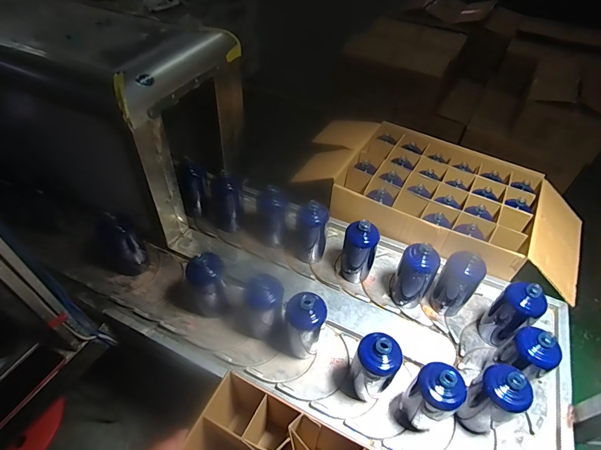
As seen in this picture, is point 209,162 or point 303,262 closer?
point 303,262

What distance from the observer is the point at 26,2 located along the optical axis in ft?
3.312

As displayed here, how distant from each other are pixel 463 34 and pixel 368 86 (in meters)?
0.679

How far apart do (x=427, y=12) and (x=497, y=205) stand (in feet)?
6.451

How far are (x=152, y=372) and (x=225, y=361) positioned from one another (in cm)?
79.9

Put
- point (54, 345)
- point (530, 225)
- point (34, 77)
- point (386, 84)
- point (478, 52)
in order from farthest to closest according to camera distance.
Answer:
point (478, 52) → point (386, 84) → point (34, 77) → point (530, 225) → point (54, 345)

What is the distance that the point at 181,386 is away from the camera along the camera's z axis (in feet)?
4.618

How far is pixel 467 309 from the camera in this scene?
90.4cm

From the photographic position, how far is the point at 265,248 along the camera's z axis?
977mm

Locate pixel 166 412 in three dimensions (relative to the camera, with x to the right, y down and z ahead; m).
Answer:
(-0.508, 0.713, 1.363)

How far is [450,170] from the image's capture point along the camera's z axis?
110.3 cm

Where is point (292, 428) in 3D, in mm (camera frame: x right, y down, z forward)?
(-13, 344, 606)

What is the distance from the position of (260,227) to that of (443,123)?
1297mm

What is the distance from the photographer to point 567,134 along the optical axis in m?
1.579

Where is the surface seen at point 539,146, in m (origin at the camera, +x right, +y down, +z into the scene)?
(1.107, -0.362, 1.662)

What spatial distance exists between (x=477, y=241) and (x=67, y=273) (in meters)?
1.045

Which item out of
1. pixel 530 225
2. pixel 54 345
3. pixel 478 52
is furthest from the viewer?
pixel 478 52

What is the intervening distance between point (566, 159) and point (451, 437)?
4.887 ft

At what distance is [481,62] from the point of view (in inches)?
82.10

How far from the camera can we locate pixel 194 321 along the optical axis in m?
0.866

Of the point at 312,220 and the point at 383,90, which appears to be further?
the point at 383,90

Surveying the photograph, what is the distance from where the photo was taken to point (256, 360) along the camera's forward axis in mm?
773

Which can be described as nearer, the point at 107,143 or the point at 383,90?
the point at 107,143
